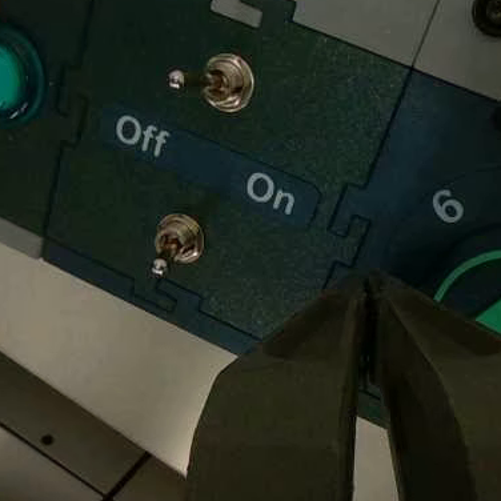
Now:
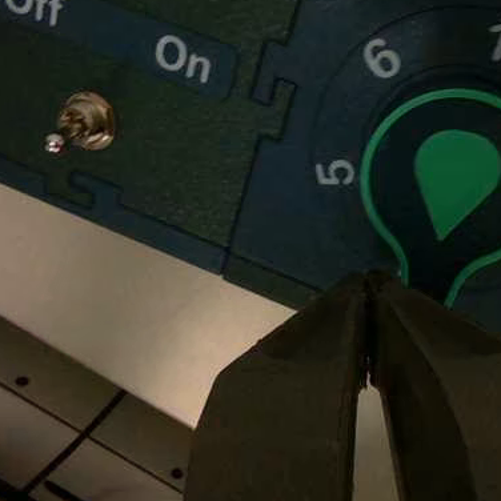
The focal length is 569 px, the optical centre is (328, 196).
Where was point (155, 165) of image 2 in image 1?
[236, 280]
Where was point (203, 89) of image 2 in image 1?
[286, 220]
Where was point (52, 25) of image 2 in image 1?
[156, 156]
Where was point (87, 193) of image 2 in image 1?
[170, 299]
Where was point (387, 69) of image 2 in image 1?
[451, 216]
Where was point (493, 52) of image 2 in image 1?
out of view
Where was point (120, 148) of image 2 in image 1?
[206, 264]
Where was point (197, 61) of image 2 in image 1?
[283, 196]
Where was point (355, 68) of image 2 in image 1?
[423, 212]
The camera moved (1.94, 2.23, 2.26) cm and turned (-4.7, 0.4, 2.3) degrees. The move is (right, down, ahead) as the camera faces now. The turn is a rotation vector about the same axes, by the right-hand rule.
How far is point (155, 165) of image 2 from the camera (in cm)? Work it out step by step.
In image 1: (236, 280)
Lens distortion: small
Corrected for the turn = (236, 280) rotated by (4.7, -0.4, -2.3) degrees = (235, 237)
Disparity in x = 235 - 155 = 80 px
Pixels from centre = 235 - 328 = -93 px
Depth = (focal length * move right - pixels from centre * move ahead) / disparity = (569 * 1.94 - (-93) * 2.26) / 80 = (1103.86 - (-210.18)) / 80 = 1314.04 / 80 = 16.4 cm
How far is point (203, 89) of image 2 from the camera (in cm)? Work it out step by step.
In image 1: (286, 220)
Lens distortion: small
Corrected for the turn = (286, 220) rotated by (4.7, -0.4, -2.3) degrees = (282, 175)
Disparity in y = 175 - 89 = 86 px
Pixels from centre = 175 - 196 = -21 px
Depth = (focal length * move down - pixels from centre * move ahead) / disparity = (569 * 2.23 - (-21) * 2.26) / 86 = (1268.87 - (-47.46)) / 86 = 1316.33 / 86 = 15.3 cm
